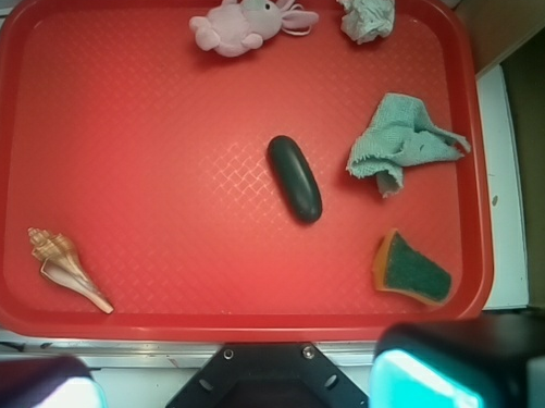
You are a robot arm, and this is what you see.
Q: If the tray seen at (126,130) gets towed away from the middle of the image, which side goes first, left or right?
A: Left.
Q: If the camera rolled a full turn around its lens axis, which side of the image would the tray seen at (126,130) be on, left or right?
A: Left.
Q: If this photo were mirrored left to right, would the green sponge end up on the right half?
A: No.
